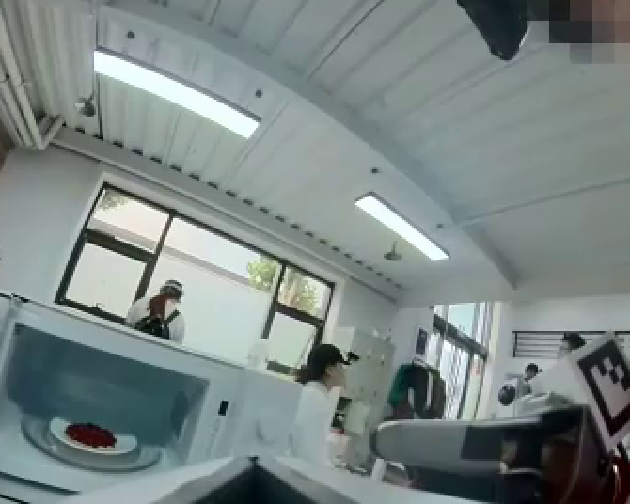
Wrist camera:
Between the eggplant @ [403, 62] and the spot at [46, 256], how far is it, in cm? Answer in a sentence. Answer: This photo doesn't show any eggplant.
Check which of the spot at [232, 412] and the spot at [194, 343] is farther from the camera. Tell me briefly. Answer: The spot at [194, 343], I'd say.
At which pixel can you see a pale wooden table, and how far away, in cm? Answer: I can't answer that: there isn't a pale wooden table in the photo.
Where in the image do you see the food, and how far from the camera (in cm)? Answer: [89, 437], 28 cm
